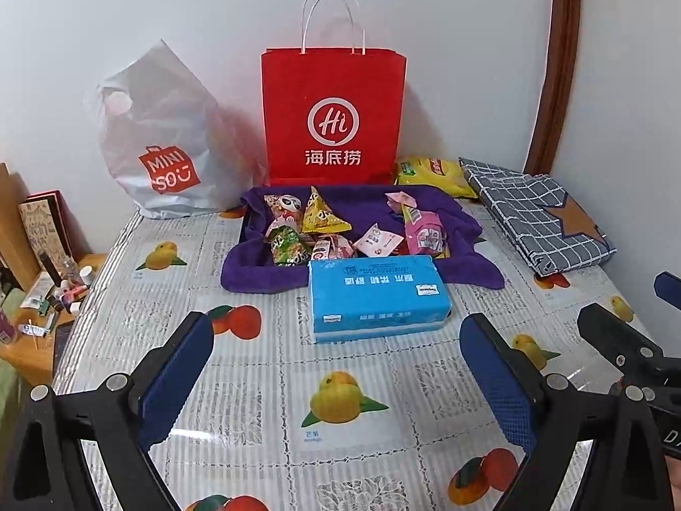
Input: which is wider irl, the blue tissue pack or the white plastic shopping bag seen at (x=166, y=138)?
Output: the white plastic shopping bag
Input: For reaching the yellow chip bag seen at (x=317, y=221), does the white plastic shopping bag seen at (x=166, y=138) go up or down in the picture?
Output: down
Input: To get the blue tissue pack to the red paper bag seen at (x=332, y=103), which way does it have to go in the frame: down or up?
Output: up
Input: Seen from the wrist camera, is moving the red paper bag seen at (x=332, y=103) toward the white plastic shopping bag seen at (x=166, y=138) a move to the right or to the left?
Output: left
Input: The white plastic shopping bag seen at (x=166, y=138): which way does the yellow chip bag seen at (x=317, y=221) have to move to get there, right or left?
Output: left
